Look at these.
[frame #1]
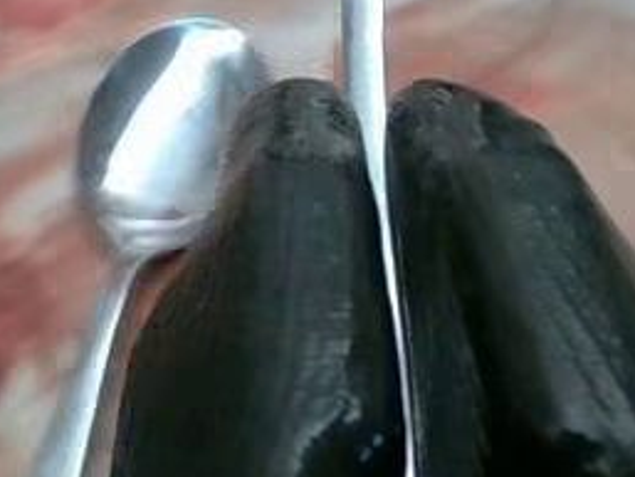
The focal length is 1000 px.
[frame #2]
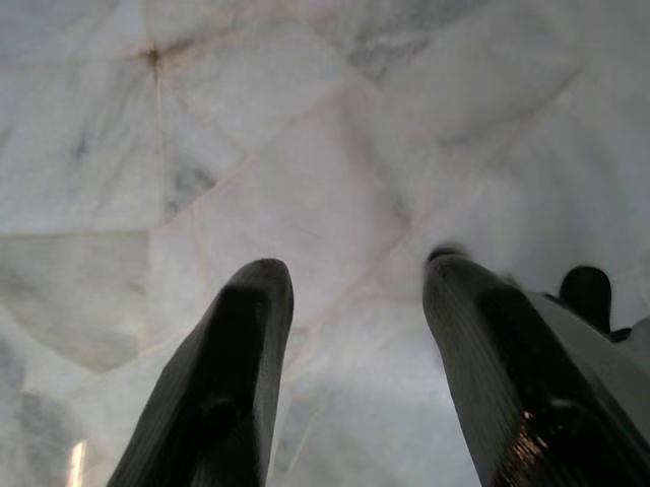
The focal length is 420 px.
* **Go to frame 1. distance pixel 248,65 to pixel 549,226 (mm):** 115
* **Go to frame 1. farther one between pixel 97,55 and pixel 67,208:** pixel 97,55
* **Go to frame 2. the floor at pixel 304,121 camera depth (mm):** 690
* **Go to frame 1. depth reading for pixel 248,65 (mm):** 177
